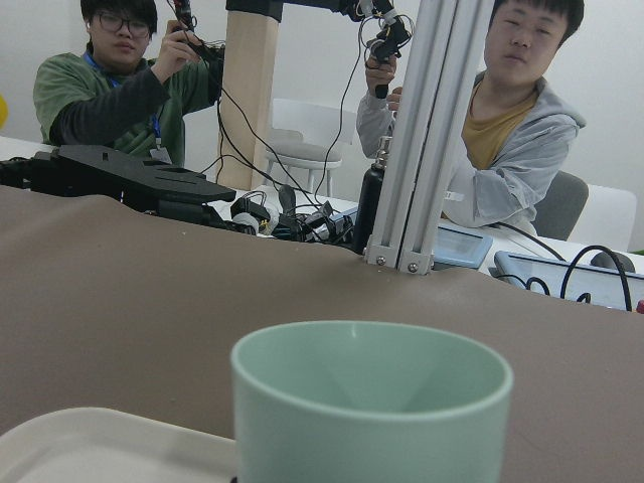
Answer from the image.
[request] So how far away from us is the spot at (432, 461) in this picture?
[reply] 11.4 cm.
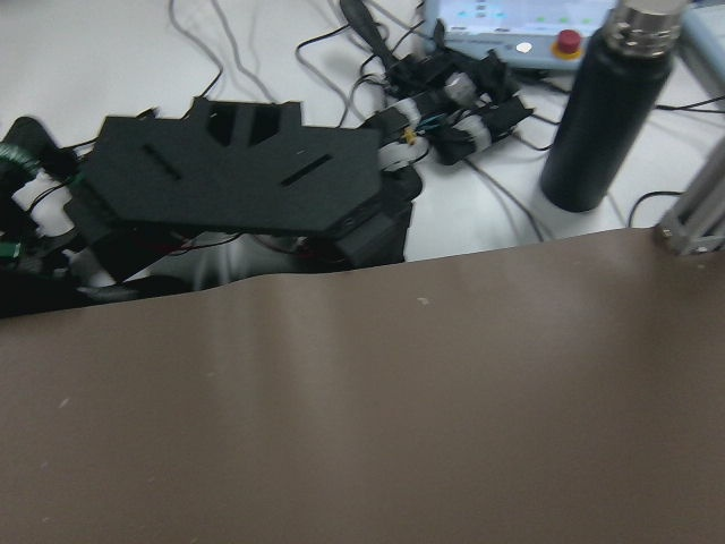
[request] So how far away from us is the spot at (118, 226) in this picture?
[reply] 41.6 cm.
